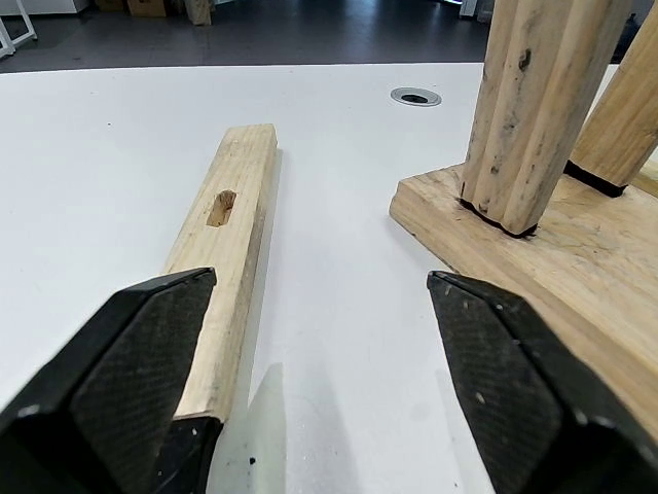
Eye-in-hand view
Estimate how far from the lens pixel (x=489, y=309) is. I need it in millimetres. 67 millimetres.
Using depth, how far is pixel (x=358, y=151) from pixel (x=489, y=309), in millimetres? 218 millimetres.
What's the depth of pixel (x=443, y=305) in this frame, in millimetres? 90 millimetres.
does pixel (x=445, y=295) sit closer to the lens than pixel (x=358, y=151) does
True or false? True.
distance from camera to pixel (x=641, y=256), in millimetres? 150 millimetres.
